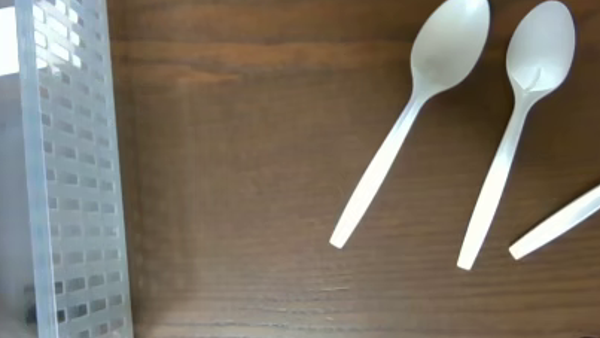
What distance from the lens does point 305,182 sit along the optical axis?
0.967ft

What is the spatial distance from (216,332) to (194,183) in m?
0.09

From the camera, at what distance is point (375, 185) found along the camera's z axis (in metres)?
0.29

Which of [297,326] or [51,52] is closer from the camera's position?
[51,52]

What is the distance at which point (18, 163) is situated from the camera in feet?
1.05

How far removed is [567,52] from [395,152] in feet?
0.38

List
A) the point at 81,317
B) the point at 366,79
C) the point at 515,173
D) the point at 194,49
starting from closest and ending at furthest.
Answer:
the point at 81,317, the point at 515,173, the point at 366,79, the point at 194,49

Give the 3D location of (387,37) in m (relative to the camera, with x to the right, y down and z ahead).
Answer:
(0.054, -0.079, 0.298)

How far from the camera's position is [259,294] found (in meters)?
0.29

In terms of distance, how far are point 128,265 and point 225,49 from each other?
0.15 m

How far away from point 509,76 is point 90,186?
0.25m

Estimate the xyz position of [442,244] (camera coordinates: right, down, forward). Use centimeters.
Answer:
(8.4, 4.5, 27.7)

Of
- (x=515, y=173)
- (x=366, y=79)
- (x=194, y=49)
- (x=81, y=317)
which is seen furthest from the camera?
(x=194, y=49)

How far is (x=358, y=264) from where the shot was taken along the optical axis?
0.28 meters

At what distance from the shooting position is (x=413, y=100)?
0.29m

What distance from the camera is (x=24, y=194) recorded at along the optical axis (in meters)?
0.32

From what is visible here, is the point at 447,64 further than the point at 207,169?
No

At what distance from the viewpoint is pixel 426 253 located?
27.8 cm

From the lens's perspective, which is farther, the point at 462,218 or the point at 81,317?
the point at 462,218

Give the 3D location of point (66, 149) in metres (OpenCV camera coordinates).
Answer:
(-0.118, -0.009, 0.252)

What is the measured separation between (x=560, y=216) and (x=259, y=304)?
184 millimetres

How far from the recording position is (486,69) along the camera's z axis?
286 mm

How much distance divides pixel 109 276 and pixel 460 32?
0.802ft
